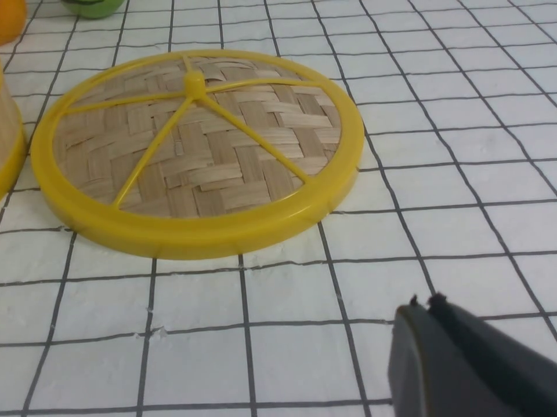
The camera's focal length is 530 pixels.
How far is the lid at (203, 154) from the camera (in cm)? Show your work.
Real span ≈ 21.1 cm
Edge pixels: (31, 154), (362, 154)
Span in pixels = 362 − 31 = 331 px
Distance = focal length × real span ÷ span in pixels = 530 × 21.1 ÷ 331 = 33.8 cm
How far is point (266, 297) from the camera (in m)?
0.270
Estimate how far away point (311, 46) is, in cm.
47.0
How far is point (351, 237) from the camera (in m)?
0.297
